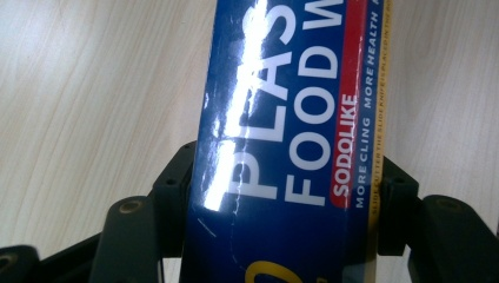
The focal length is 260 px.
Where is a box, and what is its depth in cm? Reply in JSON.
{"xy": [285, 199], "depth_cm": 6.5}
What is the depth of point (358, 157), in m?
0.065
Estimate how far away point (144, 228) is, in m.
0.062
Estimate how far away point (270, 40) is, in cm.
6.9
